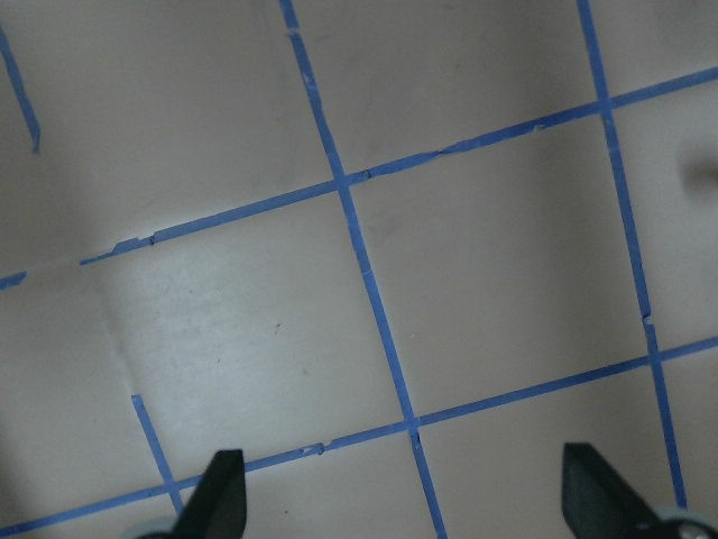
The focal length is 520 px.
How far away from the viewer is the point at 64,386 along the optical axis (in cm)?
49.8

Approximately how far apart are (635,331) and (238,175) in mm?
391

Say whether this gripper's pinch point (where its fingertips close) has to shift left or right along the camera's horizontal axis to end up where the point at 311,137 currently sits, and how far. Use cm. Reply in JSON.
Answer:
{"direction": "left", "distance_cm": 5.5}

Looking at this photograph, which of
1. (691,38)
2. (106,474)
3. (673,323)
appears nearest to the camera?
(691,38)

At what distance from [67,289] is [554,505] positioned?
0.515m

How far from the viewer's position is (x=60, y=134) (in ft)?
1.485

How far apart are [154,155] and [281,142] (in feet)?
0.366

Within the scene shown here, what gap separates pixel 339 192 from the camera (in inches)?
18.18

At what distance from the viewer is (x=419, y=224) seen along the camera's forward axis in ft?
1.532

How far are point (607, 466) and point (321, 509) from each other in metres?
0.451

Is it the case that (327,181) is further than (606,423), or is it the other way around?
(606,423)

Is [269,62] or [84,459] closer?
[269,62]

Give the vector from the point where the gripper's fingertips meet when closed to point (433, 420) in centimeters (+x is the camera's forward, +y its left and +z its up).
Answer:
(34.5, -5.8, -8.8)

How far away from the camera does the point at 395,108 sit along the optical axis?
0.447 metres

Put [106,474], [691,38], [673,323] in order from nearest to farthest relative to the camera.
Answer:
[691,38] → [673,323] → [106,474]

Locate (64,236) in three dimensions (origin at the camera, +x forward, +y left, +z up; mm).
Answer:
(470, 268, 30)

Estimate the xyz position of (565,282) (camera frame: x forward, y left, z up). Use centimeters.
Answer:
(47.7, -18.7, -1.2)

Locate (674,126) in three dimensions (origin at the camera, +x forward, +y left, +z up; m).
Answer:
(0.449, -0.271, 0.124)

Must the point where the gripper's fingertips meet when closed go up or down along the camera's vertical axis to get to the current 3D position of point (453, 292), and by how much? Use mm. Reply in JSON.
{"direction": "up", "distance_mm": 37}

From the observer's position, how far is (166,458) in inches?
20.19

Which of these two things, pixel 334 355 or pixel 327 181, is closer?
pixel 327 181

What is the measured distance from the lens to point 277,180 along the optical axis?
0.460 m

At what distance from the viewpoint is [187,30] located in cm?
43.6

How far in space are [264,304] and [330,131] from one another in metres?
0.167

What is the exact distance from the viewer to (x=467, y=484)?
0.517m

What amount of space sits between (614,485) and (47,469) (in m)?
0.562

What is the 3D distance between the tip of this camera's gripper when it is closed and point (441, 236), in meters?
0.327
